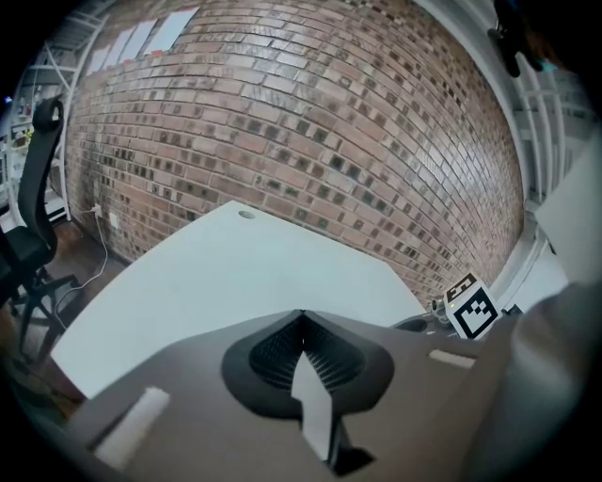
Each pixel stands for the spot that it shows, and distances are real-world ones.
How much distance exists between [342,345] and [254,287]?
0.190m

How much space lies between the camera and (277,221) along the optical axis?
517 millimetres

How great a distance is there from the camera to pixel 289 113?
399mm

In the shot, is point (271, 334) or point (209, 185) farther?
point (209, 185)

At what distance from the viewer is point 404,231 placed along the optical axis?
62.7 centimetres

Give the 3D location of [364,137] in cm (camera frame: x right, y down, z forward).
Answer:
(24.2, -38.6, 44.2)

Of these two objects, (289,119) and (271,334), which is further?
(289,119)

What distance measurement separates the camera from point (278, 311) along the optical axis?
0.206 metres

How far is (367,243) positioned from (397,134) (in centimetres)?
50.1

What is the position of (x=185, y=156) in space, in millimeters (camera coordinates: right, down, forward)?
(-460, -335, 430)

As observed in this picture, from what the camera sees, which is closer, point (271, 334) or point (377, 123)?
point (271, 334)

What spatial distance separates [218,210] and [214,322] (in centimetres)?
34.8

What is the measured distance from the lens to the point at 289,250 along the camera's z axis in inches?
14.82

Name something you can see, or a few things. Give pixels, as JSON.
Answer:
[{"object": "brick wall", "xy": [309, 103]}]

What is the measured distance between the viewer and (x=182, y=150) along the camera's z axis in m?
0.416

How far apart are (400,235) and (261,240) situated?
67.2 centimetres

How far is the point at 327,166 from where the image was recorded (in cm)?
49.0

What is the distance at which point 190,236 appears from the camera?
0.819 ft
